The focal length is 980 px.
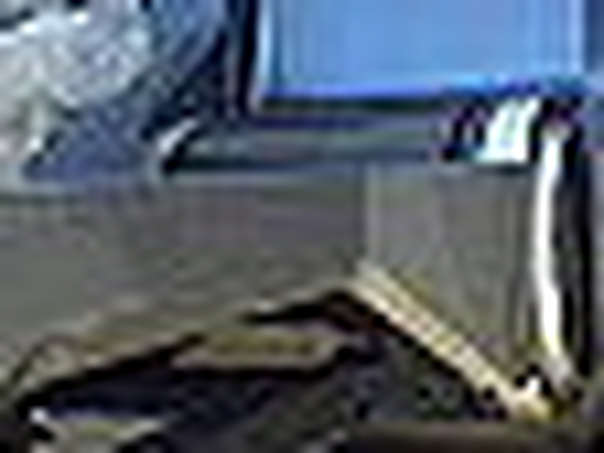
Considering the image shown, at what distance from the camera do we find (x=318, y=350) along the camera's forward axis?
0.290m

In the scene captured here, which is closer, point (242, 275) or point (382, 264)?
point (242, 275)

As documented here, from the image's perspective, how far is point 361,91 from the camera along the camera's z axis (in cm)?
49.9

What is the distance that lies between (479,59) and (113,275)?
0.314 meters

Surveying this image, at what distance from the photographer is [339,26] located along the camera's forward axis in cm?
50.9

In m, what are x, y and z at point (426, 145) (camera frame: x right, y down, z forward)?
(0.046, -0.030, 0.355)

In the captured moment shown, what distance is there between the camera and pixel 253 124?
1.417 ft

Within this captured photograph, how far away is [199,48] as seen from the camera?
518 millimetres

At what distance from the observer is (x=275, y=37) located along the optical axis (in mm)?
527

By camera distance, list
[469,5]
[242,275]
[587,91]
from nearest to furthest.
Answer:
[242,275], [587,91], [469,5]

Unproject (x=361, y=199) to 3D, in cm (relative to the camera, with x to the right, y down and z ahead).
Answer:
(1.6, -0.7, 26.6)

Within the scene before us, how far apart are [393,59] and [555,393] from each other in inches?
8.15

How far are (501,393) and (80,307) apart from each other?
0.192 m

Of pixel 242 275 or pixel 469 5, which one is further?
pixel 469 5

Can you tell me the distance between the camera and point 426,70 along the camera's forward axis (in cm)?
47.9

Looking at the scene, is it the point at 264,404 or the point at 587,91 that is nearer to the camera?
the point at 264,404

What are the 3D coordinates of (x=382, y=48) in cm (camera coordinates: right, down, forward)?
(4.1, -9.2, 49.5)

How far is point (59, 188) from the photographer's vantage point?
180 millimetres

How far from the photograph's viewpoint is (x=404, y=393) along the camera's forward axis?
29.5 centimetres

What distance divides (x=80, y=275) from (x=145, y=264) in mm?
17

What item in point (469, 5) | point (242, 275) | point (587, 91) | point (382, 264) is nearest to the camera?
point (242, 275)

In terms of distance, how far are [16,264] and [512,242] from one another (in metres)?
0.198

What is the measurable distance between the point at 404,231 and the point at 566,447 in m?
0.152
